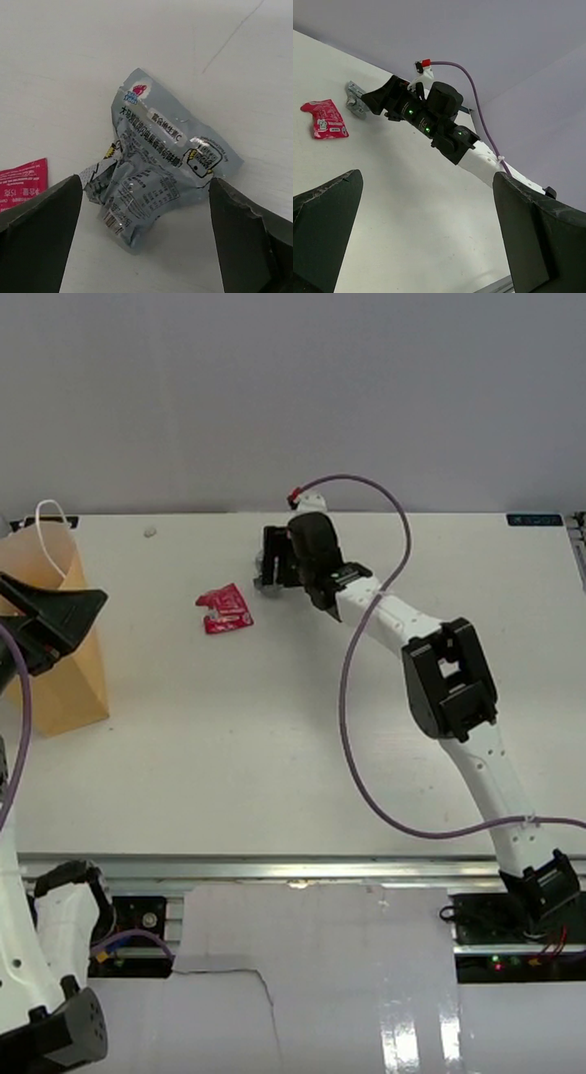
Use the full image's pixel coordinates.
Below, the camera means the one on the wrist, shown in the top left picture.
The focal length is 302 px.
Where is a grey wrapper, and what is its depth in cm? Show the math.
Position in the image: (157, 155)
Endpoints: (101, 205), (192, 114)
Apparent size = sqrt((192 - 101)^2 + (205 - 114)^2) = 129 px
Real size ≈ 7.7 cm
Distance = focal length * real size / apparent size = 302 * 7.7 / 129 = 18.0 cm
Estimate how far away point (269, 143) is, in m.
0.18
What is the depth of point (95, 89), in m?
0.21
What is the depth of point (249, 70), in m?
0.19
